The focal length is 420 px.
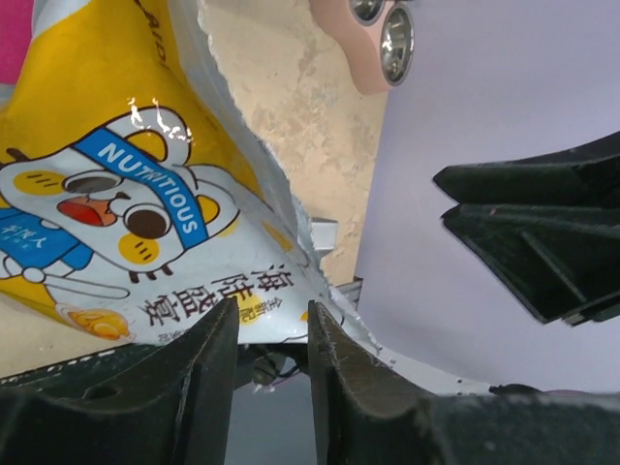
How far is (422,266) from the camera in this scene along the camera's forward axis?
0.856 metres

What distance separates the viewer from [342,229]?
823mm

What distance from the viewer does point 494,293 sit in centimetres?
78.0

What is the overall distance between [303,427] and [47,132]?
83.7cm

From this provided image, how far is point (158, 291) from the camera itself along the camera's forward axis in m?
0.268

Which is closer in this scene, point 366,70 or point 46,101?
point 46,101

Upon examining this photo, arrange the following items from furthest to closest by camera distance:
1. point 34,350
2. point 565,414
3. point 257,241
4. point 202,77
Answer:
point 34,350 → point 257,241 → point 202,77 → point 565,414

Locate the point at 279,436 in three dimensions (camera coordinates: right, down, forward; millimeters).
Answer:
(-59, 389, 786)

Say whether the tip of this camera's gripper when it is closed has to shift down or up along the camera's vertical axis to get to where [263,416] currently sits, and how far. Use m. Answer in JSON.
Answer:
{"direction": "down", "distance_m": 0.296}

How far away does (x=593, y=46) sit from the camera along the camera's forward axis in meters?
0.677

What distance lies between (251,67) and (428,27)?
466mm

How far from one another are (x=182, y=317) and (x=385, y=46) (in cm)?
61.5

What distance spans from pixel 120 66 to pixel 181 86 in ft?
0.085

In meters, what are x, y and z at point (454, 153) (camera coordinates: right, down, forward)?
(0.277, -0.151, 0.807)

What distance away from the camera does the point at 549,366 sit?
2.412ft

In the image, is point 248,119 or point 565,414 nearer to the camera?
point 565,414

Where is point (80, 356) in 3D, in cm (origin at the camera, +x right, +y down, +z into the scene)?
(-23.8, 12.8, 42.0)

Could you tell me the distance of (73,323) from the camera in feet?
0.910

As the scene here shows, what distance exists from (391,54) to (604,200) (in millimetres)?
596

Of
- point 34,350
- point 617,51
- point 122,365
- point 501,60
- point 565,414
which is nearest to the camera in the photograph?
point 565,414

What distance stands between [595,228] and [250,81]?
1.449ft

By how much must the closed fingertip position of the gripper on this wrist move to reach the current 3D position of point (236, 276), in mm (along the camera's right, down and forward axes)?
(-34, 3, 122)

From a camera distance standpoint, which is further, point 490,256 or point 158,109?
point 490,256

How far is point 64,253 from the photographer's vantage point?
23.6cm

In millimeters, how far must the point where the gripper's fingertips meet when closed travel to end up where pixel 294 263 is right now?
103

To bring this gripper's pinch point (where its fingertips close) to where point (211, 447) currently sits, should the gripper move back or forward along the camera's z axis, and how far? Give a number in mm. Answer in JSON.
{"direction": "back", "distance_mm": 58}

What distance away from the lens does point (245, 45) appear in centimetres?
51.0
